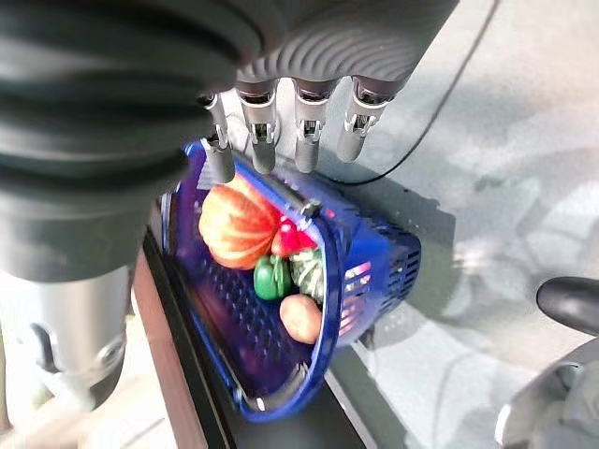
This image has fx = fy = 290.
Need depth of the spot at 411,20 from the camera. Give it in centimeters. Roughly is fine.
7

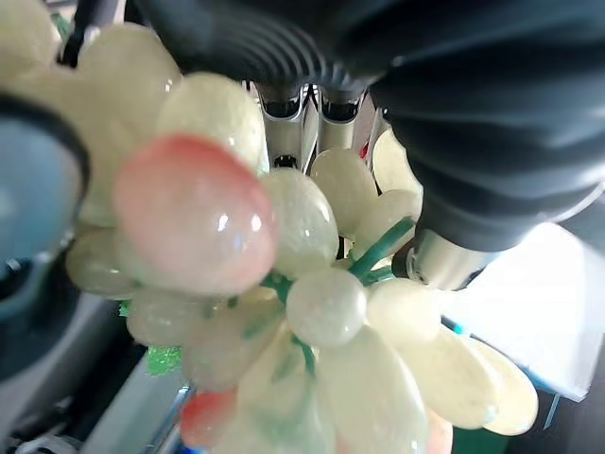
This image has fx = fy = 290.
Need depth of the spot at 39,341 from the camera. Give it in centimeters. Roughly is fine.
9

